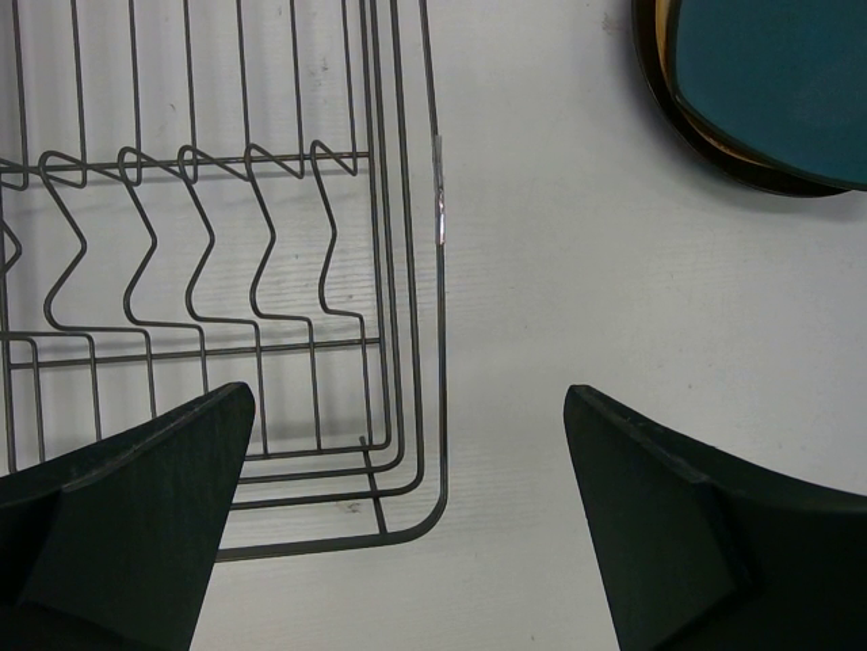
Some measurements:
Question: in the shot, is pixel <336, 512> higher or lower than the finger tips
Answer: lower

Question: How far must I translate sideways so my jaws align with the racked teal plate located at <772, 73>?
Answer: 0.211 m right

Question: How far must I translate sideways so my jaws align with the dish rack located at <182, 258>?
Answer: 0.143 m left

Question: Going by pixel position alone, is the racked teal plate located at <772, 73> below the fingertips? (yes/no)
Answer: no

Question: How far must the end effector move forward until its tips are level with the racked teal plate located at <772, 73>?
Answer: ~0.239 m

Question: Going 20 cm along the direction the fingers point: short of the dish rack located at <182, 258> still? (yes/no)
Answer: no

